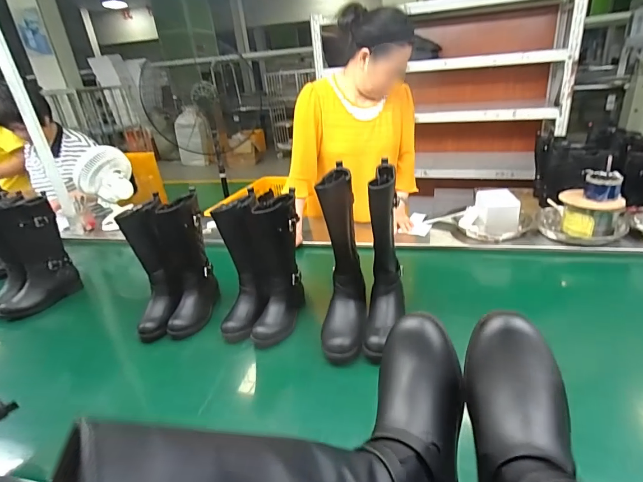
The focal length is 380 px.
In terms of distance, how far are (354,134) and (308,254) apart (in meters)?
0.447

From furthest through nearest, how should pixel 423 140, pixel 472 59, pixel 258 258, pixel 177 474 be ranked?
pixel 423 140 > pixel 472 59 > pixel 258 258 > pixel 177 474

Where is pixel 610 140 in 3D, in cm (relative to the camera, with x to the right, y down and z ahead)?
(125.9, -43.6, 156.7)

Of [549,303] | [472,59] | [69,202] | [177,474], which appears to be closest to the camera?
[177,474]

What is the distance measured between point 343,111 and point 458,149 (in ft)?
5.265

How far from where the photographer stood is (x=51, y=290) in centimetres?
114.2

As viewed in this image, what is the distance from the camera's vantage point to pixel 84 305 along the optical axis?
123.7 centimetres

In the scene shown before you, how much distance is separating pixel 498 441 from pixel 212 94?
248.5cm

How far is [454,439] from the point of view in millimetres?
365

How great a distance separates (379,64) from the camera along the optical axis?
1153 millimetres

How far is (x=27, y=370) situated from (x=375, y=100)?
132.9cm

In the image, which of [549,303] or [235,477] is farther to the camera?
[549,303]

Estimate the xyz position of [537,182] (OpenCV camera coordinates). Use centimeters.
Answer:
(105.7, -28.7, 177.4)

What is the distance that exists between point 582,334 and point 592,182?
1.715ft

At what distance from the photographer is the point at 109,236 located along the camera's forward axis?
5.564 feet

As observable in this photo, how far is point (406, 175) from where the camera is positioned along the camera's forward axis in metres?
1.366

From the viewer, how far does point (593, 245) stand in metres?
1.048

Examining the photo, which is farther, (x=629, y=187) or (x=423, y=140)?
(x=423, y=140)

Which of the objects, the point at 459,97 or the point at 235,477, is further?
the point at 459,97

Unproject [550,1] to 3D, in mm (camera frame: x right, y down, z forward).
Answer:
(1360, -1420, 2152)

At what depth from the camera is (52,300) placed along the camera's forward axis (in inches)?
45.25

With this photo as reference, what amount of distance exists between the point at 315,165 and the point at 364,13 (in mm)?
490

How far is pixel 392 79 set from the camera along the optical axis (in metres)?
1.154
